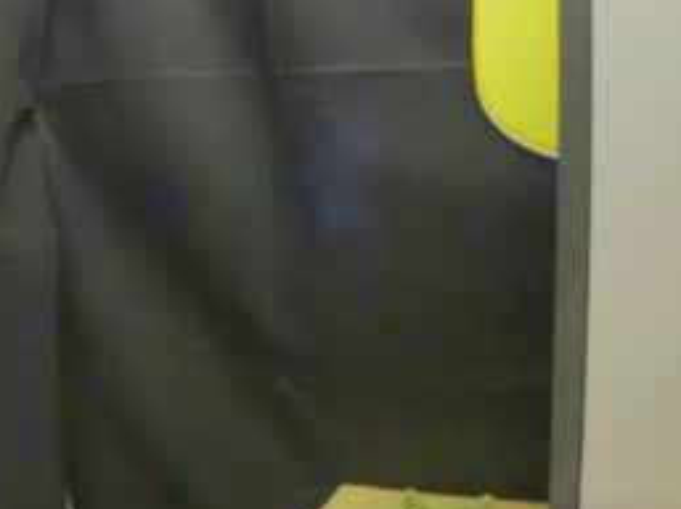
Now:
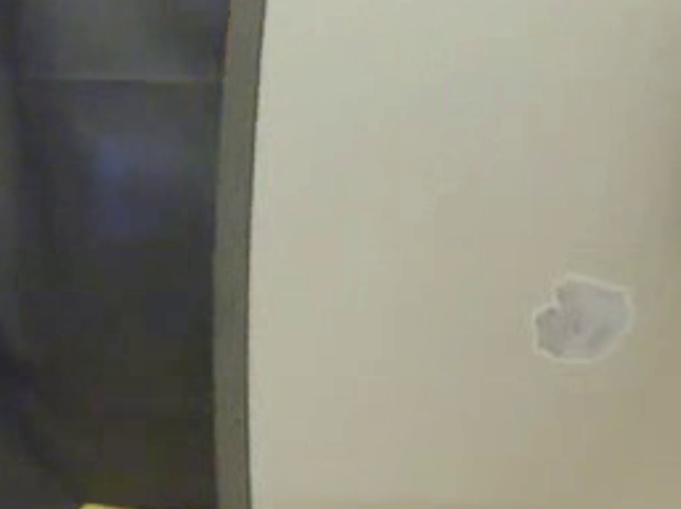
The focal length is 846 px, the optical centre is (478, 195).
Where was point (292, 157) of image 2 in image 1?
[629, 121]
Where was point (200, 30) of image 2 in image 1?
[444, 17]
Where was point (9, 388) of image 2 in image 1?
[271, 372]
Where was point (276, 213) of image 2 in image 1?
[616, 173]
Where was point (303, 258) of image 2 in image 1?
[643, 214]
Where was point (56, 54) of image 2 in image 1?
[306, 49]
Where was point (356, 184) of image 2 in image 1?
out of view
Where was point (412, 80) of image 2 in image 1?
out of view
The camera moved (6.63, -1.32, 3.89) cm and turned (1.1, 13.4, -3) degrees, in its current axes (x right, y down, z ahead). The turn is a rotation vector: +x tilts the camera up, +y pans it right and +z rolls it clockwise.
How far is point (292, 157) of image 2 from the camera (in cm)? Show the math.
In image 1: (629, 121)
Lens distortion: too large to triangulate
Depth ≈ 39.2 cm
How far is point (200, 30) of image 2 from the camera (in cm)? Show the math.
In image 1: (444, 17)
Lens distortion: too large to triangulate
Depth ≈ 90.8 cm
